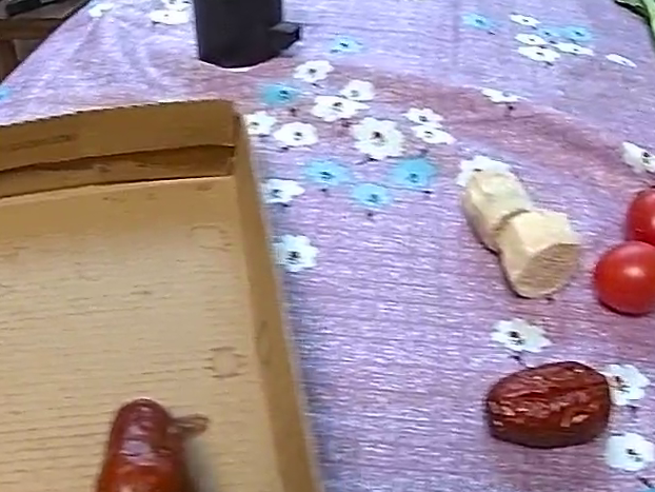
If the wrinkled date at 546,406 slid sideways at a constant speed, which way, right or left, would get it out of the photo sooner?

right

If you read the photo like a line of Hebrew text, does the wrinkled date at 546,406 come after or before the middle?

before

